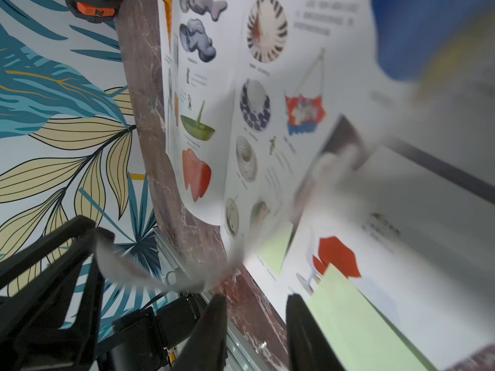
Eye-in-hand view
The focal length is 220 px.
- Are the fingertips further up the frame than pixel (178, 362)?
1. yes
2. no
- 1
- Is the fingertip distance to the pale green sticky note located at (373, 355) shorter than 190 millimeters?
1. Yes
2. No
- 1
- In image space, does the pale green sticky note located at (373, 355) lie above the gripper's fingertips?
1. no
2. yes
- 1
